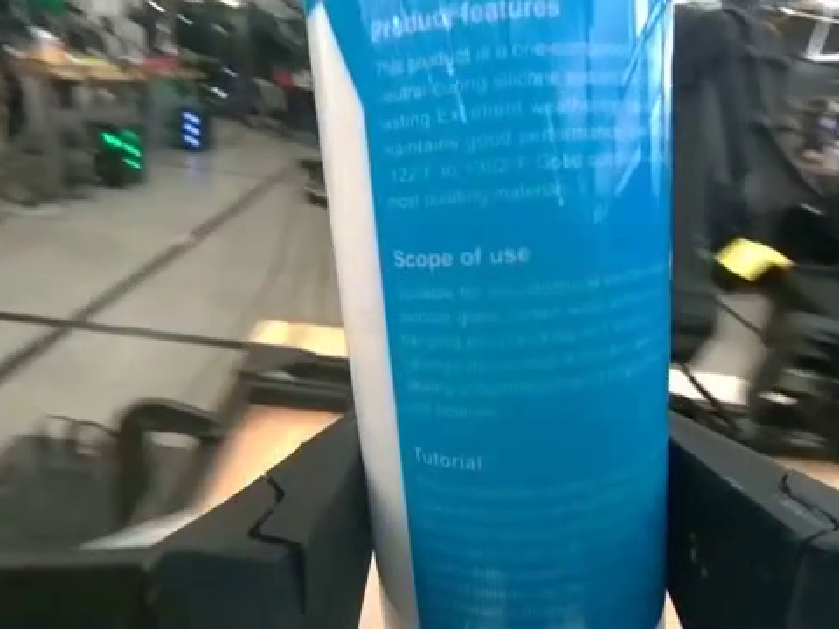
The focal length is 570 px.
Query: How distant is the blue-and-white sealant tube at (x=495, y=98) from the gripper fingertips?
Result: approx 63 millimetres
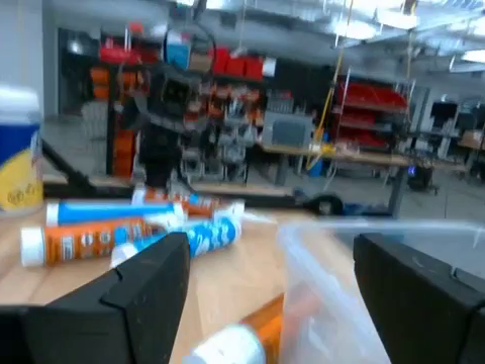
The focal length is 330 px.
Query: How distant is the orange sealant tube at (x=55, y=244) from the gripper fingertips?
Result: approx 414 millimetres
